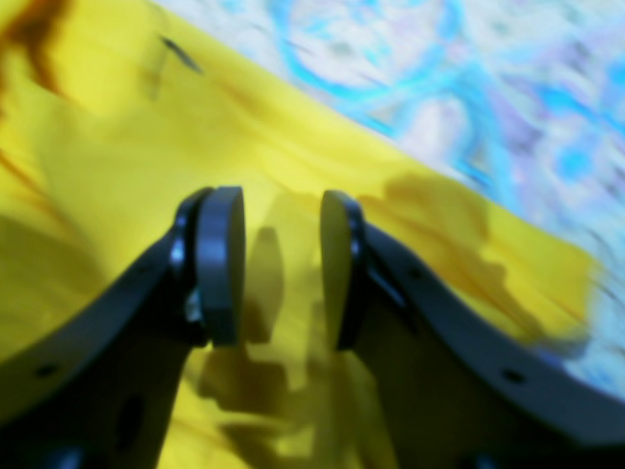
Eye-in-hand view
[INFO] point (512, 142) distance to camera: 18.6cm
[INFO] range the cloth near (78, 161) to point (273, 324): 12.7cm
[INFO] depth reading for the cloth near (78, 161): 17.9cm
